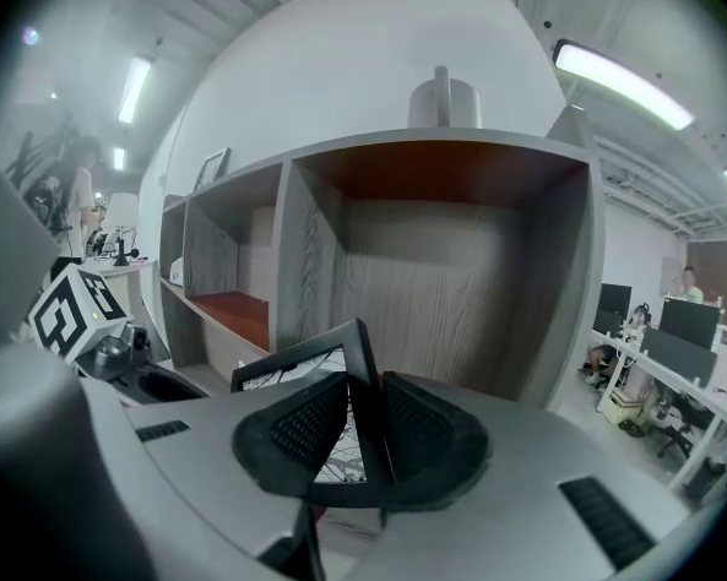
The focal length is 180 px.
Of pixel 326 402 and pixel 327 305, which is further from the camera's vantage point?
pixel 327 305

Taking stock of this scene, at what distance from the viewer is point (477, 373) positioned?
222 millimetres

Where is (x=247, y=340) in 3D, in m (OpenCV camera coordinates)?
(-0.148, 0.064, 0.211)

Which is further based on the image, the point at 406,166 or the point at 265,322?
the point at 265,322

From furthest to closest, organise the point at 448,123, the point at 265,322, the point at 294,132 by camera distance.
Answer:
the point at 294,132 > the point at 265,322 > the point at 448,123

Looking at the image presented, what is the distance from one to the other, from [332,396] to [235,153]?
0.65m

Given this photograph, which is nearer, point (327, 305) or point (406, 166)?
point (406, 166)

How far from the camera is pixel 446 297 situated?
0.23m

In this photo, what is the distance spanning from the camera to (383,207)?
25.2 cm

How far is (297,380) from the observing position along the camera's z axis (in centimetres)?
9.2

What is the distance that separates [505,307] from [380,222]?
0.20m

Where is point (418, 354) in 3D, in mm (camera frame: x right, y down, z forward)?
(80, 94, 256)

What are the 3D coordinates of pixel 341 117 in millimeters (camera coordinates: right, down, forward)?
(-42, -317, 260)

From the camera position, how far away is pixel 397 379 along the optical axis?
0.326 feet

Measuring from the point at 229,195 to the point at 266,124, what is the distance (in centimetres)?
26.8

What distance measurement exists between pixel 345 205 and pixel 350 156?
0.12 metres

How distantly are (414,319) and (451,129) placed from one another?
0.22 m

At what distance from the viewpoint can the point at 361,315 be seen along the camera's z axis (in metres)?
0.29

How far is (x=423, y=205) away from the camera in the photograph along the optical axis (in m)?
0.23

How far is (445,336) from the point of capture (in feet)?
0.78

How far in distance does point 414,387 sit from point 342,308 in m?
0.22

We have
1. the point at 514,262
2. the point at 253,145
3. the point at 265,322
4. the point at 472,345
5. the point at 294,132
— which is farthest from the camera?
the point at 253,145

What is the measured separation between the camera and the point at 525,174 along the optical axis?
10.5 cm
